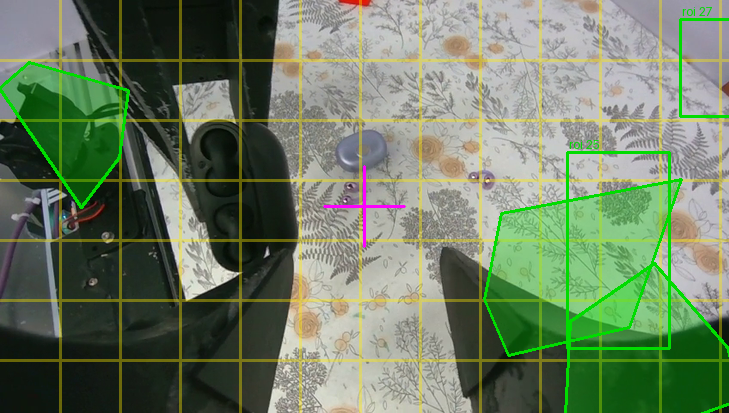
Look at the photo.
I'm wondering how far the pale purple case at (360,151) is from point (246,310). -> 365 millimeters
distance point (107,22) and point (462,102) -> 434 millimeters
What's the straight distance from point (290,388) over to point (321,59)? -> 441 millimeters
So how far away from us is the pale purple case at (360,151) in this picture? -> 445 millimeters
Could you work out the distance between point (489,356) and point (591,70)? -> 540 millimeters
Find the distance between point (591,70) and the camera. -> 499 millimeters
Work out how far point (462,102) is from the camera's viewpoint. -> 495 millimeters
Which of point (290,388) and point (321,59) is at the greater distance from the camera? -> point (321,59)
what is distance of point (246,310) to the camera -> 94 millimeters
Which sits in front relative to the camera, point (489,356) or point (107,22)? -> point (489,356)
